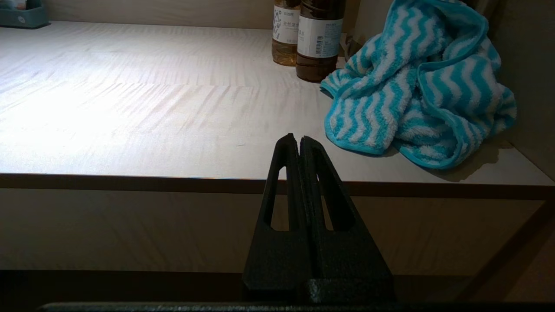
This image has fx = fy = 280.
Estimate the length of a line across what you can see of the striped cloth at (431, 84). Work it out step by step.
True size ≈ 21.4 cm
Edge pixels: (321, 84), (500, 84)
Apparent size = 500 − 321 = 179 px
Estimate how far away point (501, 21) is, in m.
0.342
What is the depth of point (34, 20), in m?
0.616
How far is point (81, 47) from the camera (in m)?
0.540
